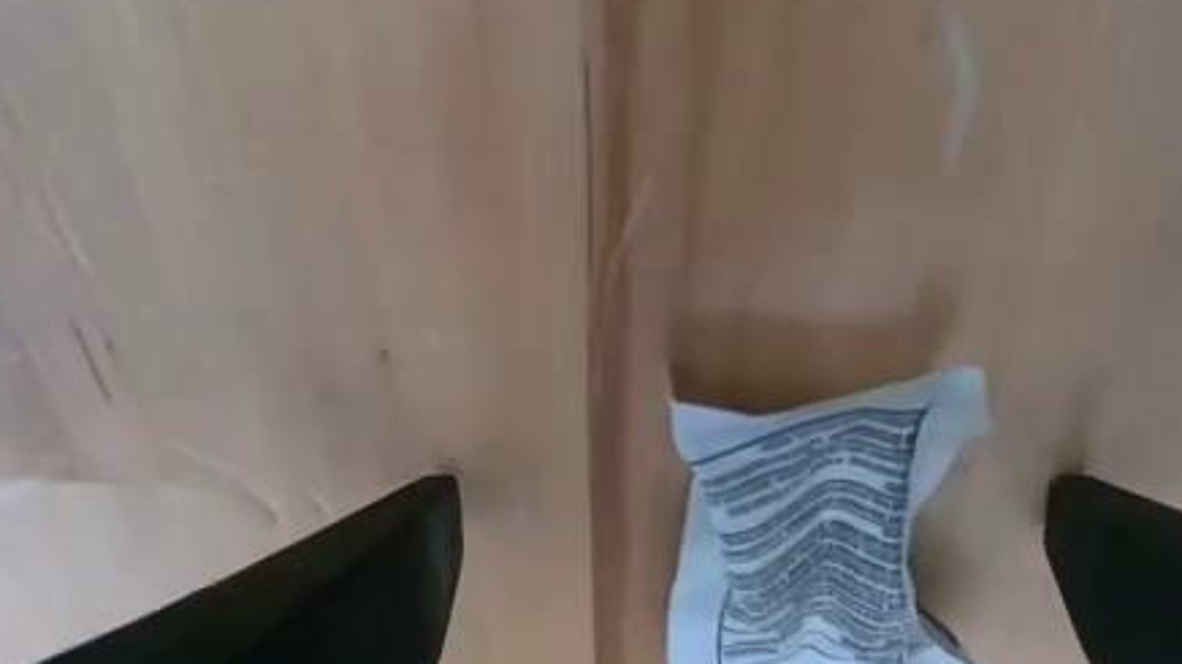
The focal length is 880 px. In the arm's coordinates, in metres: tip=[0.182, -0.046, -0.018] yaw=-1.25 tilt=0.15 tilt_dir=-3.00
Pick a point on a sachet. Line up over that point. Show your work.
Sachet: pixel (814, 537)
Where the gripper would land: (769, 521)
Offset right in the picture ~ 0.005 m
Offset up in the picture ~ 0.002 m
Picture right, in the arm's axes = (cos(yaw), sin(yaw)) = (cos(-1.25), sin(-1.25)) = (0.315, -0.949)
Picture up, in the arm's axes = (-sin(yaw), cos(yaw)) = (0.949, 0.315)
Move = offset right * picture right + offset up * picture up = 0.005 * (0.315, -0.949) + 0.002 * (0.949, 0.315) = (0.003, -0.004) m
New position = tip + move = (0.182, -0.046) + (0.003, -0.004) = (0.185, -0.050) m
Length of the move = sqrt(0.003**2 + (-0.004)**2) = 0.005 m
Already lined up (within 0.02 m)? 0.005 < 0.02, so yes
